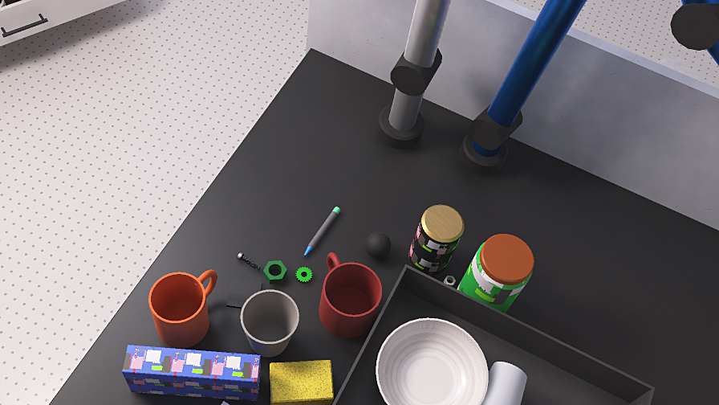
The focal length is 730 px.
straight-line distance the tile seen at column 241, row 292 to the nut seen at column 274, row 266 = 6.6 centimeters
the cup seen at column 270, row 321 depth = 111.4 centimeters
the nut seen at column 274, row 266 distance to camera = 115.9 centimeters
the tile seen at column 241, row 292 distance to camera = 113.3 centimeters
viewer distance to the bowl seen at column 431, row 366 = 108.2 centimeters
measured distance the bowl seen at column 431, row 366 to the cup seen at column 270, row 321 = 25.1 centimeters
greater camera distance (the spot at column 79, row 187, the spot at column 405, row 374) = the spot at column 79, row 187
